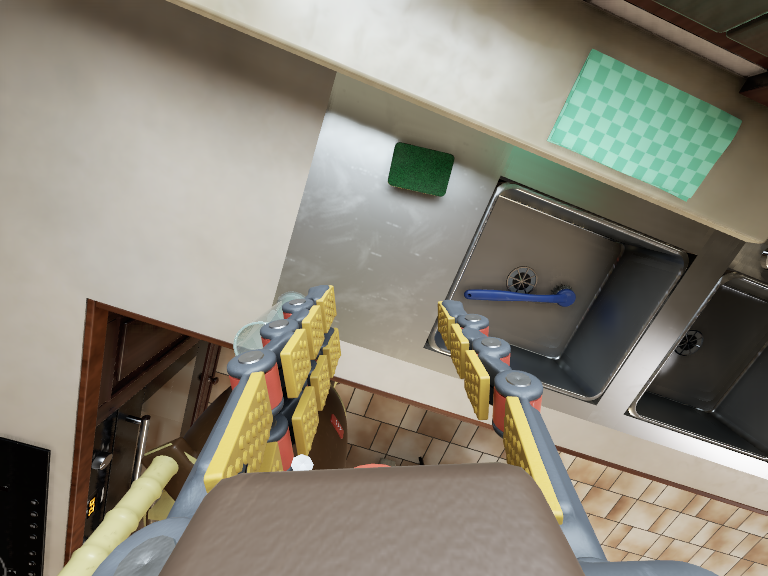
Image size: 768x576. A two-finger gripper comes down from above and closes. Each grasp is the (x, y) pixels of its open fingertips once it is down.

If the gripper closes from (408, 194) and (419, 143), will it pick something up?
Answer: Yes

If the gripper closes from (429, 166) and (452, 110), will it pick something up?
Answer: No

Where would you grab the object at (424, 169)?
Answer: [[413, 197], [425, 142]]

